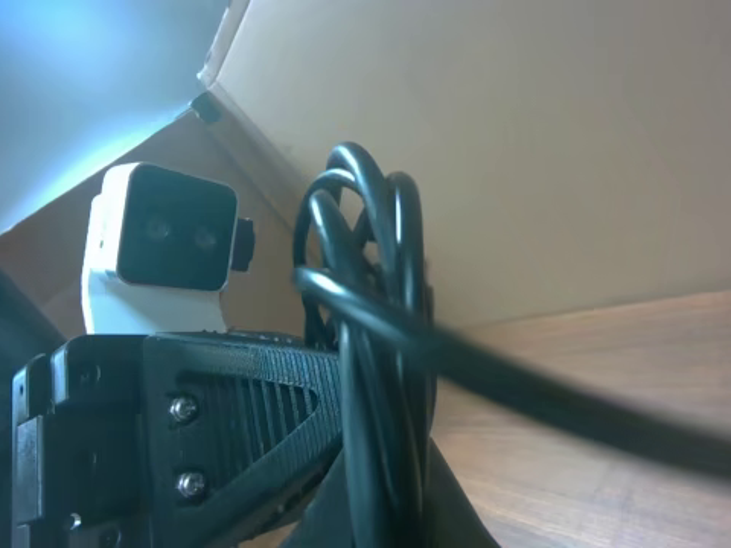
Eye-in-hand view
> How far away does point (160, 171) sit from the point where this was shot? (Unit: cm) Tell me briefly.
Looking through the camera, point (160, 171) is about 18.5 centimeters away.
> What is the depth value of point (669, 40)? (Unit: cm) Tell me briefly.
Point (669, 40) sits 49.1 centimeters from the camera.
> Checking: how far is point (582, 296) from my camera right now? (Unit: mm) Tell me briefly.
The range from the camera to point (582, 296) is 817 millimeters.
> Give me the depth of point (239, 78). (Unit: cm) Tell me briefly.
Along the camera's viewing axis, point (239, 78) is 101.6 centimeters out.
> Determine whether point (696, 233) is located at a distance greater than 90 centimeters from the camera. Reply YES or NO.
NO
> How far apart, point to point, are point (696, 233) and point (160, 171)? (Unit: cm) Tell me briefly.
From point (696, 233) to point (160, 171) it is 66.0 centimeters.
